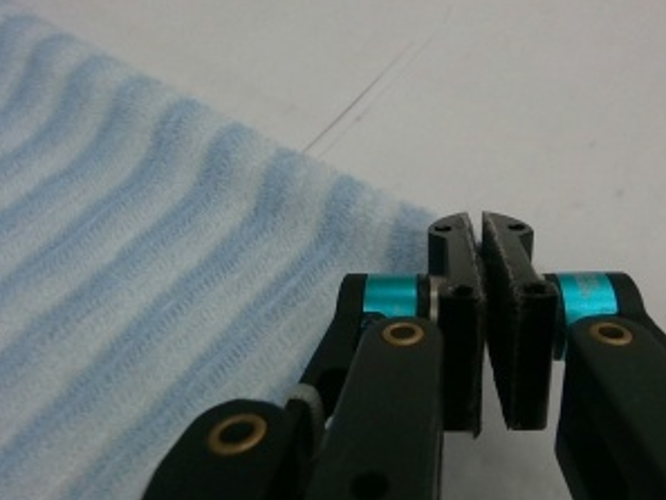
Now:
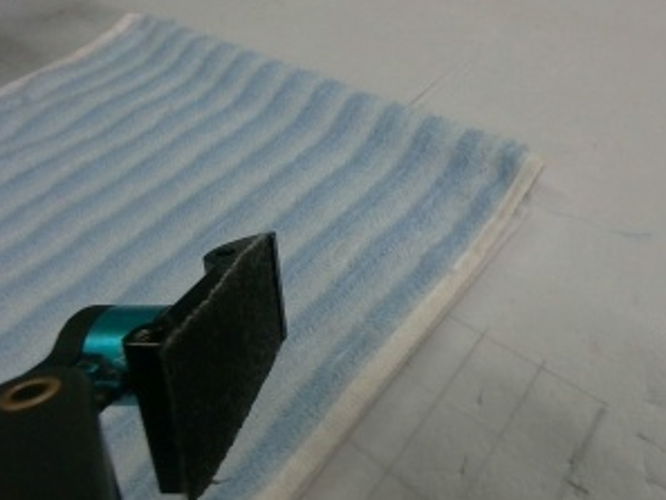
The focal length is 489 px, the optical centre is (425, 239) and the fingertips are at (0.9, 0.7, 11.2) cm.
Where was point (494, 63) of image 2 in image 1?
[465, 46]
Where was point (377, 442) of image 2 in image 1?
out of view
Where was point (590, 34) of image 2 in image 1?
out of view
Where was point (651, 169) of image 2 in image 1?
out of view
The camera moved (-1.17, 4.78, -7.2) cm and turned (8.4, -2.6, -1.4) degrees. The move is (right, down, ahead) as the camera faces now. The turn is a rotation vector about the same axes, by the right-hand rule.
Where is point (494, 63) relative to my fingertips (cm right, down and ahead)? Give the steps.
Same point in image 1: (465, 46)
Lens distortion: small
Corrected for the turn = (465, 46) rotated by (-8.4, 2.6, 1.4) degrees = (489, 125)
Shift in y = 125 - 63 = 62 px
Pixels from centre = 125 - 239 = -114 px
Depth = (focal length * move down - pixels from centre * move ahead) / shift = (489 * 4.78 - (-114) * (-7.2)) / 62 = (2337.42 - 820.8) / 62 = 1516.62 / 62 = 24.5 cm
Right of the camera = (x - centre x) * depth / focal length = (494 - 425) * 24.5 / 489 = 3.5 cm
Down from the camera = (y - centre y) * depth / focal length = (63 - 239) * 24.5 / 489 = -8.8 cm
Offset = (right, down, depth) - fingertips = (3.5, -8.8, 24.5) - (0.9, 0.7, 11.2) = (2.6, -9.5, 13.3) cm
Would the fingertips close on that exact spot? no
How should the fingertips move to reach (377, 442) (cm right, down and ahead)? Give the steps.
Same point in image 1: out of view, so can't triangulate
Estimated depth ~ 13.1 cm
Right of the camera = (x - centre x) * depth / focal length = (377 - 425) * 13.1 / 489 = -1.3 cm
Down from the camera = (y - centre y) * depth / focal length = (442 - 239) * 13.1 / 489 = 5.4 cm
Offset = (right, down, depth) - fingertips = (-1.3, 5.4, 13.1) - (0.9, 0.7, 11.2) = (-2.2, 4.7, 1.9) cm
Would the fingertips close on that exact spot? no
